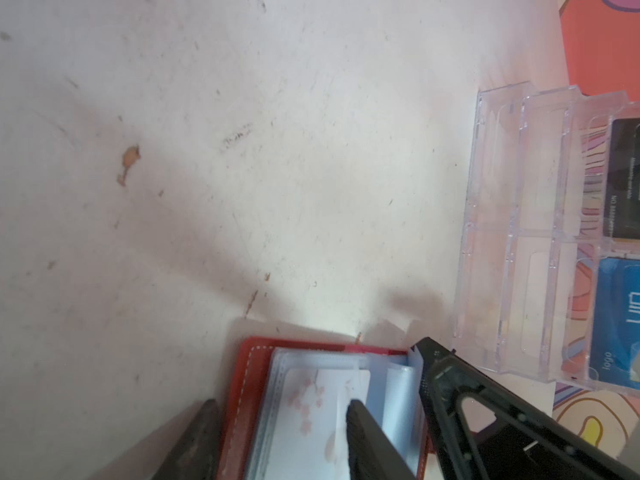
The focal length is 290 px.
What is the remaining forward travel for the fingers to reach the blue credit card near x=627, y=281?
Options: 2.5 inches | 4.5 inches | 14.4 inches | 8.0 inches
4.5 inches
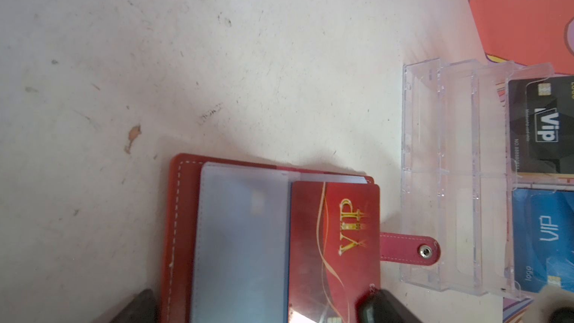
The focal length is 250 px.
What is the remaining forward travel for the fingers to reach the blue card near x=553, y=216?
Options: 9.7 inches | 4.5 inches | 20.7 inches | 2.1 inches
4.5 inches
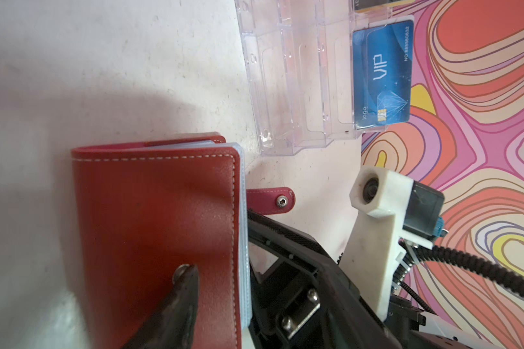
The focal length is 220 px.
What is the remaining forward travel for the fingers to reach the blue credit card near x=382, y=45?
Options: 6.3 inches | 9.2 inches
6.3 inches
